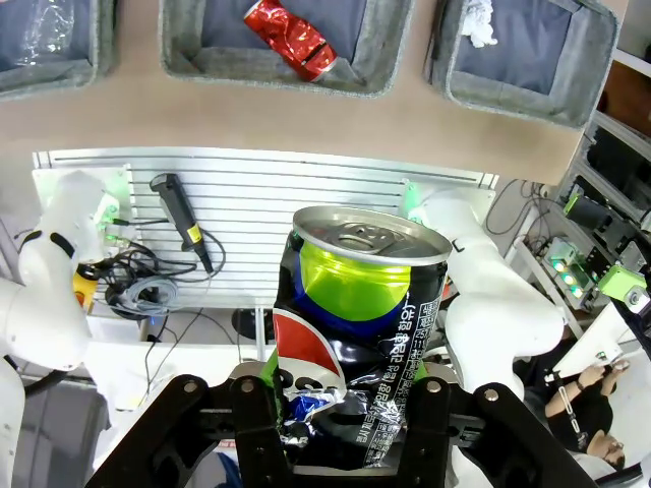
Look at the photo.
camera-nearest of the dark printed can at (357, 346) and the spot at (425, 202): dark printed can at (357, 346)
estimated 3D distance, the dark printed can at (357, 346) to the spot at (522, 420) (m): 0.059
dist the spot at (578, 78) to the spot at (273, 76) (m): 0.471
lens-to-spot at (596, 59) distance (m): 0.389
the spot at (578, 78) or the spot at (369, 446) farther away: spot at (578, 78)
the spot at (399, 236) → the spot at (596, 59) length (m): 0.553
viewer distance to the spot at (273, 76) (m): 0.416
